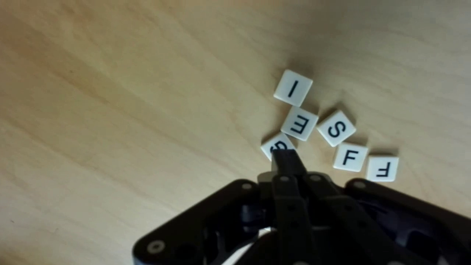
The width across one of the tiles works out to 0.7 in.
